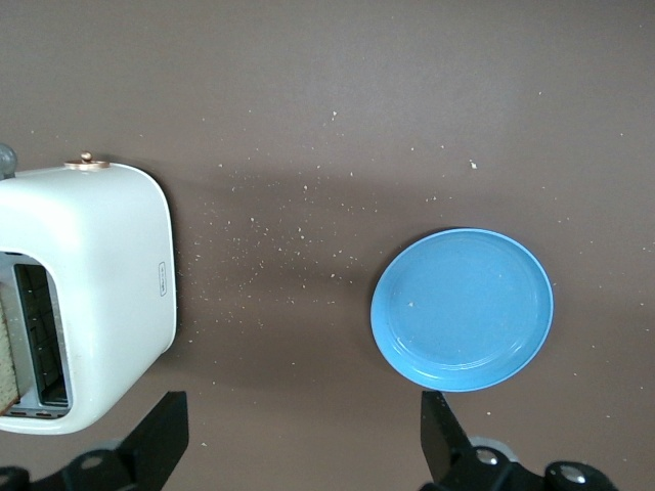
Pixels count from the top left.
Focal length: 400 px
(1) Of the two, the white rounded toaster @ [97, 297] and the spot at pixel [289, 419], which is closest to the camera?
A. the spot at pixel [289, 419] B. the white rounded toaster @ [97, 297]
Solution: B.
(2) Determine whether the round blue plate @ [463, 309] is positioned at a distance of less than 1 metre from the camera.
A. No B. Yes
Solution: B.
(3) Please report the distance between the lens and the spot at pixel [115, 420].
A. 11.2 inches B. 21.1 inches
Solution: B.
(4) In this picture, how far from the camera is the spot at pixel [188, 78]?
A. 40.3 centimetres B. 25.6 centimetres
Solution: A.
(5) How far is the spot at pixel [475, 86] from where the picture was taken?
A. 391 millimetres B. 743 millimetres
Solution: A.
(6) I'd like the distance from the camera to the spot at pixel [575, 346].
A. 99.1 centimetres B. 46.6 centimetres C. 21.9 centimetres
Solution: B.
